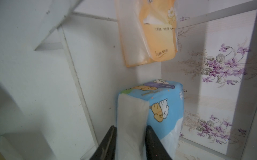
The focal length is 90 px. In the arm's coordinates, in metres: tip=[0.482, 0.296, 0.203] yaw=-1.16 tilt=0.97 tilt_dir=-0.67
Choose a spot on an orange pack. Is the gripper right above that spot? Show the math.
Orange pack: at (157, 41)
Going straight down, the gripper lands at: (111, 121)
Offset right in the picture ≈ 0.039 m
Offset up in the picture ≈ 0.094 m
Picture right, in the arm's axes = (cos(yaw), sin(yaw)) = (cos(-1.16), sin(-1.16)) = (0.399, -0.917)
Picture up, in the arm's axes = (-sin(yaw), cos(yaw)) = (0.917, 0.399)
Move = offset right * picture right + offset up * picture up = 0.039 * (0.399, -0.917) + 0.094 * (0.917, 0.399) = (0.102, 0.002) m
Target = tip + move = (0.482, 0.296) + (0.102, 0.002) = (0.584, 0.298) m
Distance to move = sqrt(0.102^2 + 0.002^2) = 0.102 m
Lined up (within 0.02 m)? 0.102 >= 0.02, so no
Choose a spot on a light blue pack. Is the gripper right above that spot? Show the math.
Light blue pack: at (164, 102)
Going straight down, the gripper lands at: (111, 121)
Offset right in the picture ≈ 0.035 m
Offset up in the picture ≈ 0.025 m
Picture right, in the arm's axes = (cos(yaw), sin(yaw)) = (cos(-1.16), sin(-1.16)) = (0.399, -0.917)
Picture up, in the arm's axes = (-sin(yaw), cos(yaw)) = (0.917, 0.399)
Move = offset right * picture right + offset up * picture up = 0.035 * (0.399, -0.917) + 0.025 * (0.917, 0.399) = (0.037, -0.022) m
Target = tip + move = (0.482, 0.296) + (0.037, -0.022) = (0.519, 0.274) m
Distance to move = sqrt(0.037^2 + (-0.022)^2) = 0.043 m
Lined up (within 0.02 m)? 0.043 >= 0.02, so no
